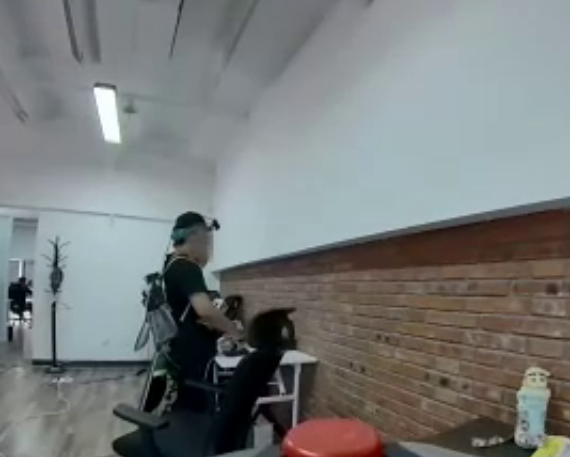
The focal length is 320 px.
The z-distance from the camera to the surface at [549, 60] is 28.4 inches.
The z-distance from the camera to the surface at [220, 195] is 177.9 inches.
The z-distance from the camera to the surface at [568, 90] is 26.2 inches.
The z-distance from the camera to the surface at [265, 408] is 96.8 inches.
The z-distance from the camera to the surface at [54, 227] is 158.9 inches.
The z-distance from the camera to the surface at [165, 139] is 178.7 inches.
